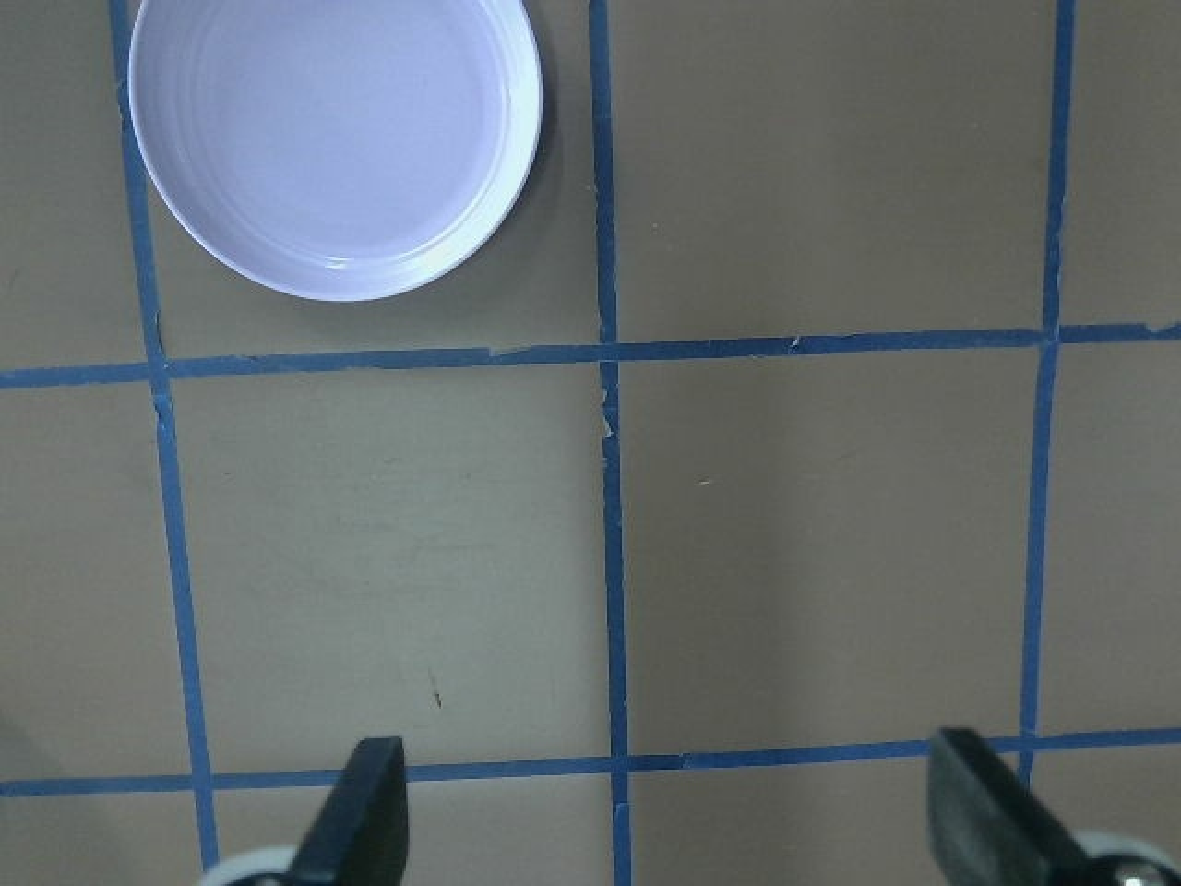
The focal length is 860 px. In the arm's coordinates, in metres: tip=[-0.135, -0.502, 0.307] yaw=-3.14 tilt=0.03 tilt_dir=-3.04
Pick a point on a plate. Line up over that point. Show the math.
Plate: at (342, 146)
Going straight down, the gripper lands at: (602, 487)
Offset right in the picture ≈ -0.132 m
Offset up in the picture ≈ 0.183 m
Picture right, in the arm's axes = (cos(yaw), sin(yaw)) = (cos(-3.14), sin(-3.14)) = (-1.000, -0.002)
Picture up, in the arm's axes = (-sin(yaw), cos(yaw)) = (0.002, -1.000)
Move = offset right × picture right + offset up × picture up = -0.132 × (-1.000, -0.002) + 0.183 × (0.002, -1.000) = (0.132, -0.183) m
Goal = tip + move = (-0.135, -0.502) + (0.132, -0.183) = (-0.003, -0.685) m
Distance to move = √(0.132² + (-0.183)²) = 0.226 m
Lined up before moving (within 0.02 m)? 0.226 ≥ 0.02, so no
